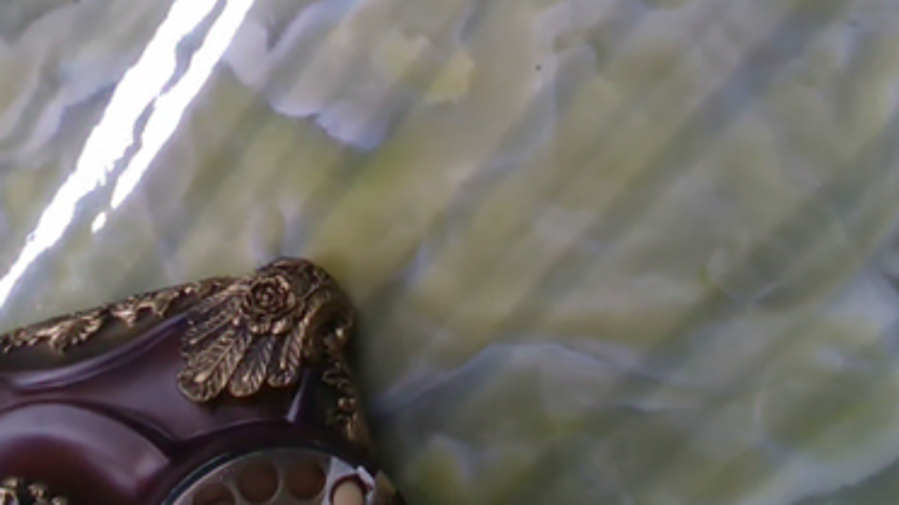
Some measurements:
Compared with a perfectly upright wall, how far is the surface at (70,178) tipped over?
90 deg
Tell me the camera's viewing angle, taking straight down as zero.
24 deg
